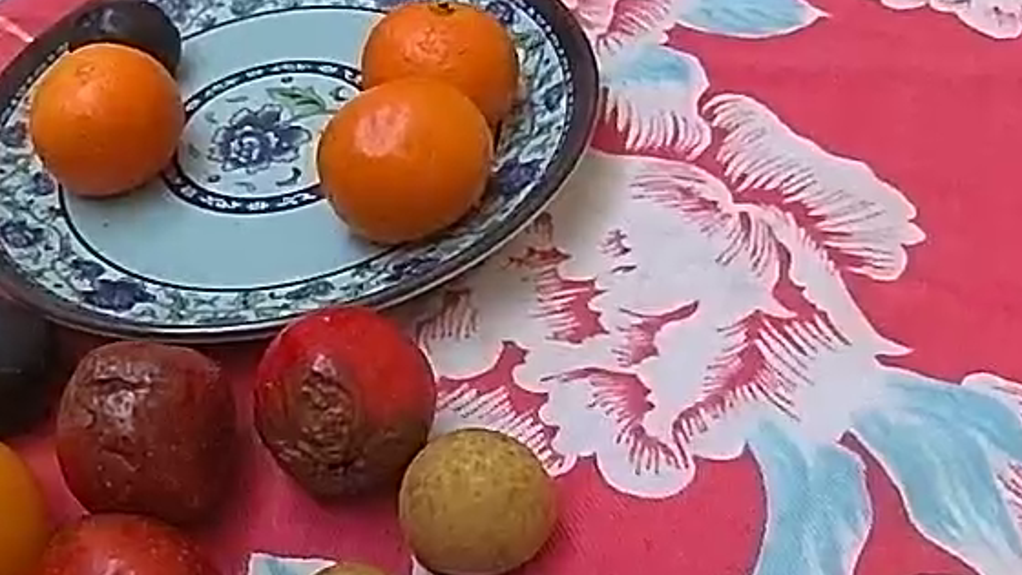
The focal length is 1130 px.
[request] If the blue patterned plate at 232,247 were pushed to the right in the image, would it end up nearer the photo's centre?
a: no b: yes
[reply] b
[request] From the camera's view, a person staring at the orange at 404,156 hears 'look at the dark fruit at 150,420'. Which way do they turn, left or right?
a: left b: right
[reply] a
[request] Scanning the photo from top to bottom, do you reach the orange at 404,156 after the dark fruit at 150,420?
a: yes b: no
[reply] b
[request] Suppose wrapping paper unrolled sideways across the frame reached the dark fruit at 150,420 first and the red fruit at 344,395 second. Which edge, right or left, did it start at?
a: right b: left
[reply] b
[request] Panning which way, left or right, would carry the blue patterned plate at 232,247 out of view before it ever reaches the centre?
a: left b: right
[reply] b
